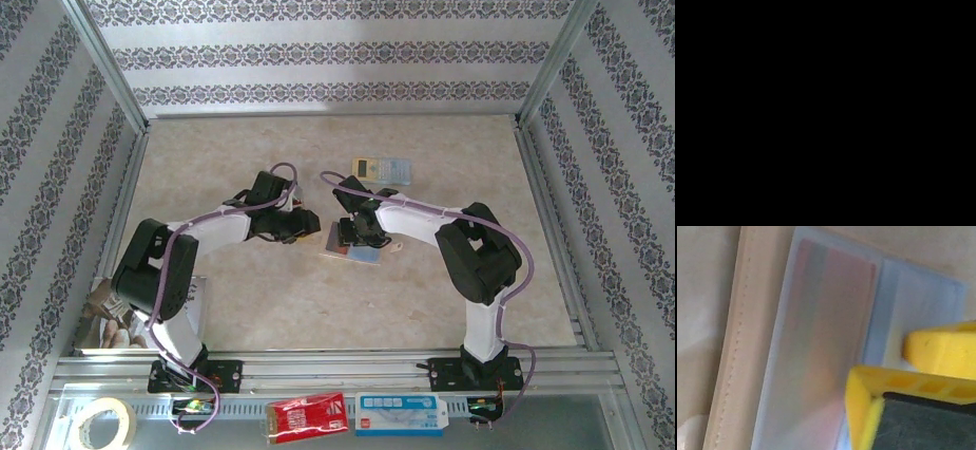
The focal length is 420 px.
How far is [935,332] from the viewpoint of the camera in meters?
0.200

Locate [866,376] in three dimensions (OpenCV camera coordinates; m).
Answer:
(0.015, 0.014, 0.157)

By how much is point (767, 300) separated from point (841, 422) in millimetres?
71

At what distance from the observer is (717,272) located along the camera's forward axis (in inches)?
5.14

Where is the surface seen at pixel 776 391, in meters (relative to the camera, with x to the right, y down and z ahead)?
(-0.019, 0.019, 0.150)

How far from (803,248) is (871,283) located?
4.4cm

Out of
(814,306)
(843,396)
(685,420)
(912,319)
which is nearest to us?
(685,420)

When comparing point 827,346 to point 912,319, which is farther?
point 912,319

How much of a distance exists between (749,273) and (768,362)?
0.032m

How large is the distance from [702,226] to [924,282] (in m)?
0.124

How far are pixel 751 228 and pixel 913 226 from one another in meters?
0.102

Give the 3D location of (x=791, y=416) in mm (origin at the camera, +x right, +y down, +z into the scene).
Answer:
(-14, 30, 159)

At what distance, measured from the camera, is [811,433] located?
170 millimetres

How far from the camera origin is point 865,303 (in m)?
0.181

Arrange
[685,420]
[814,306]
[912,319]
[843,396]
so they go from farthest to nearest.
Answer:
[912,319] → [843,396] → [814,306] → [685,420]

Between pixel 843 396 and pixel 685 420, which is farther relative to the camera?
pixel 843 396

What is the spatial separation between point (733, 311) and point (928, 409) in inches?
2.65

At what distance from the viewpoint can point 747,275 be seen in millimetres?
133

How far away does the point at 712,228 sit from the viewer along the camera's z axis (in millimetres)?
127

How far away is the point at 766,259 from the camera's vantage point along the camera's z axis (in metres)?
0.137

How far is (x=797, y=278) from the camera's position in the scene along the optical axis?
0.148 m

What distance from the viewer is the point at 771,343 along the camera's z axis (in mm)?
144

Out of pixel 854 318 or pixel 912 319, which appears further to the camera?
pixel 912 319
